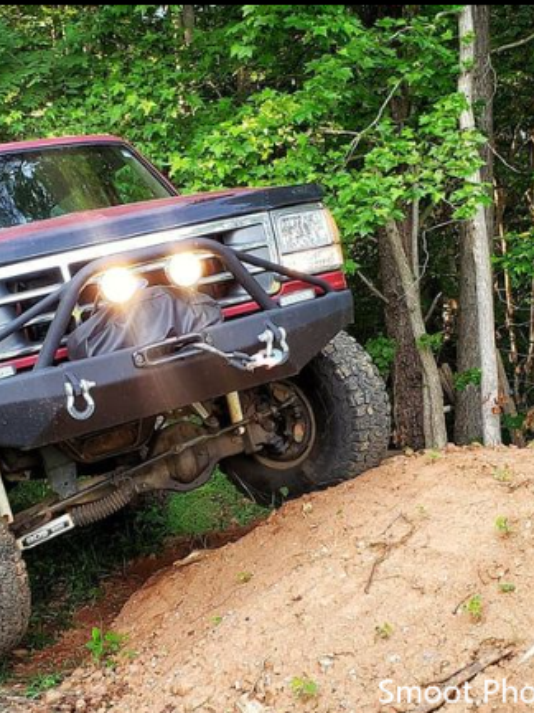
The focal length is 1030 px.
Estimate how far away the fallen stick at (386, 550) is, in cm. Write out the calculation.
Endpoints: (413, 519), (362, 587)
Actual size ~ 33.2 cm
Size in the image = sqrt((413 - 362)**2 + (587 - 519)**2) = 85 px
Distance = focal length * actual size / size in the image = 1030 * 33.2 / 85 = 402.3 cm
